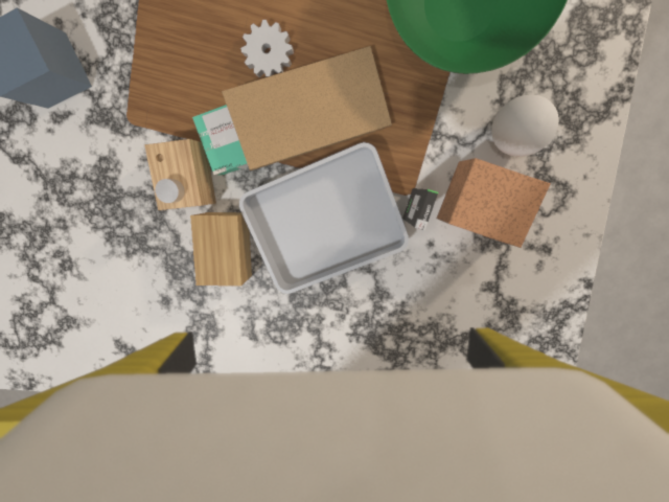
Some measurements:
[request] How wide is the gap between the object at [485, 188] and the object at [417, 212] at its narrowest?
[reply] 24mm
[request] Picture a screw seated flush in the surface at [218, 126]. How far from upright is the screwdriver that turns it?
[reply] 0°
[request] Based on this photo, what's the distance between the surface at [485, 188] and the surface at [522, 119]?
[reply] 60mm
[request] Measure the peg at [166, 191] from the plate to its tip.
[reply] 11mm
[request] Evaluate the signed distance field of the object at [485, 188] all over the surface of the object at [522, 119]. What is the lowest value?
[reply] 16mm
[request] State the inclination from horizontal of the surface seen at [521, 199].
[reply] 0°
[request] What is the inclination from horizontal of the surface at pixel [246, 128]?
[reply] 9°
